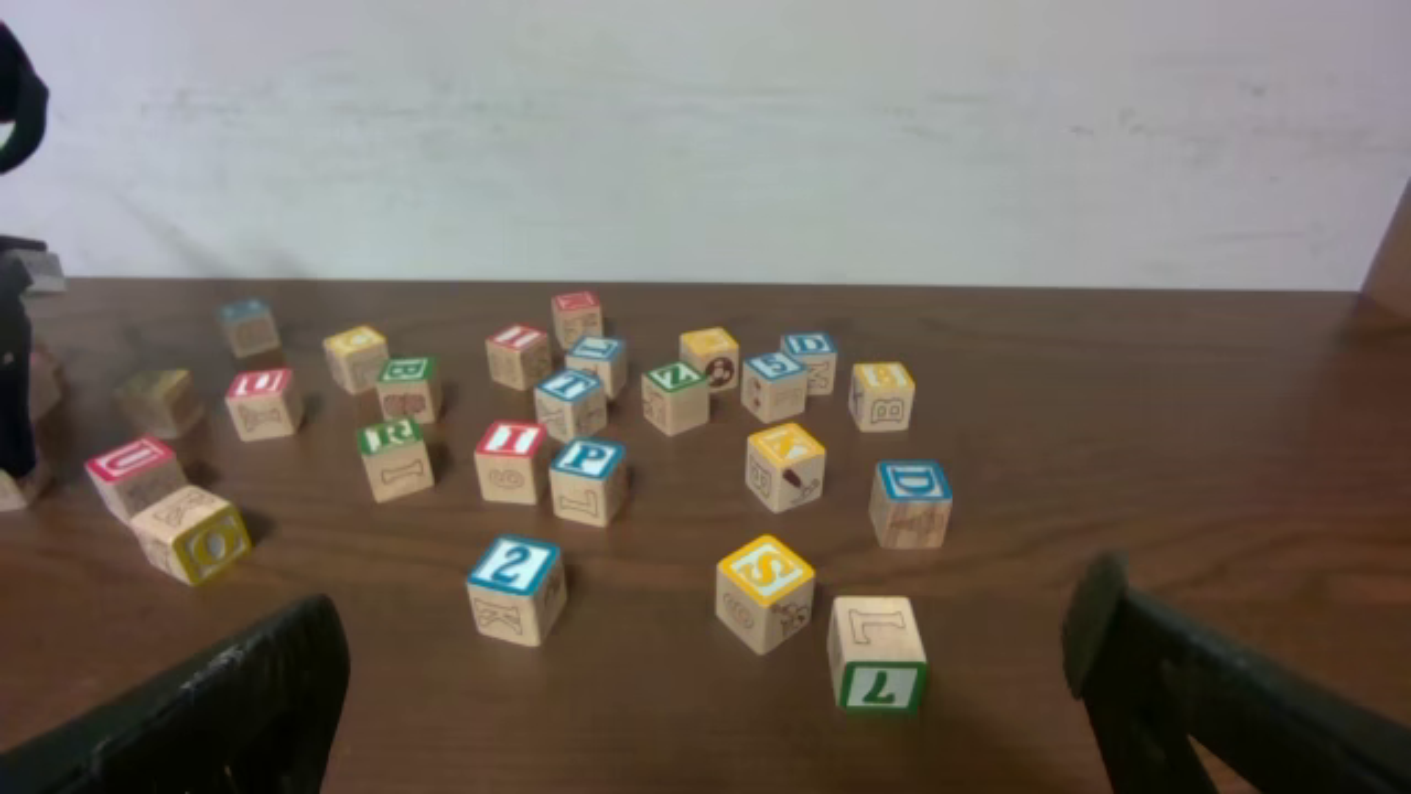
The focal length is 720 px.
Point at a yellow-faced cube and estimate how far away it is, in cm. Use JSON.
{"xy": [785, 453], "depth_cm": 35.1}
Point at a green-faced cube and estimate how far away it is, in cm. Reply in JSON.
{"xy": [874, 638], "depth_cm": 25.8}
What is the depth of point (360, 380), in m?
0.453
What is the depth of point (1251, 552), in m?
0.333
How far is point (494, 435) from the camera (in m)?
0.365
